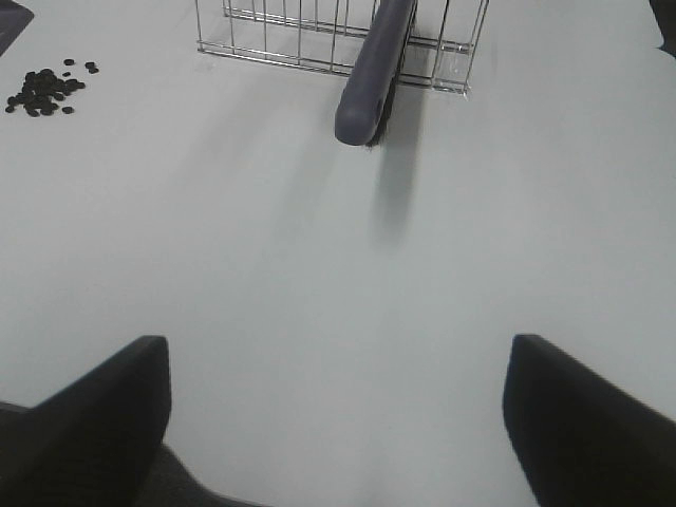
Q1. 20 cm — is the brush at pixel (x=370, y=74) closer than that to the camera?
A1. Nope.

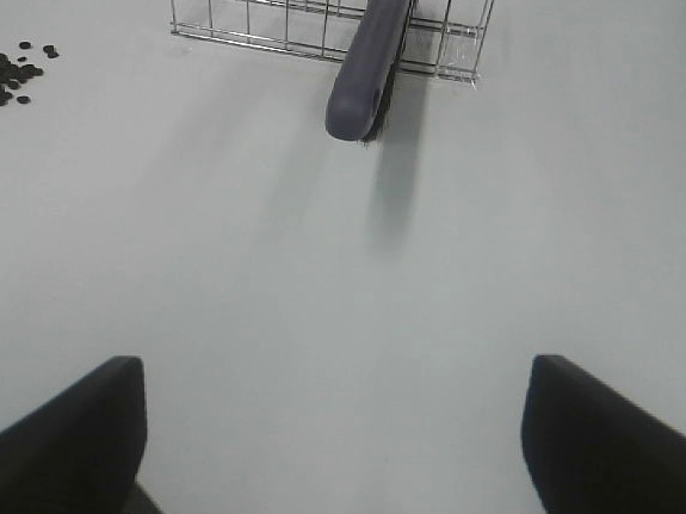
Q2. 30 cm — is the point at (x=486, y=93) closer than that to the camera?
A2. Nope.

